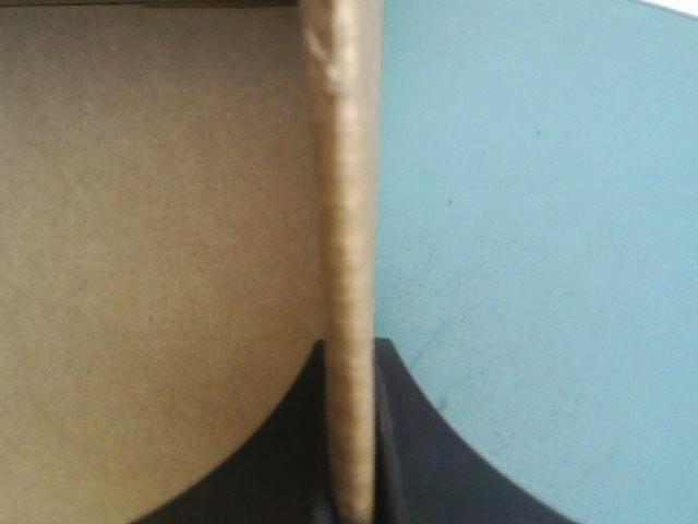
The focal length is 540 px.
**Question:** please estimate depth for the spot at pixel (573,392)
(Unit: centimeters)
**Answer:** 37.2 cm

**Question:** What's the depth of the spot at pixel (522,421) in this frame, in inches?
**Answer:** 14.5 in

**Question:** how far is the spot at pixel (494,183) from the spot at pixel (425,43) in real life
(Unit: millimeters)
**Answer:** 134 mm

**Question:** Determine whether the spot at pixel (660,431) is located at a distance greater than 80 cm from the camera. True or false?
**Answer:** false

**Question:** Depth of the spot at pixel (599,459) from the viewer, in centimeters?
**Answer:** 35.9 cm

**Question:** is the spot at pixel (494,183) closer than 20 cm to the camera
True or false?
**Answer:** false

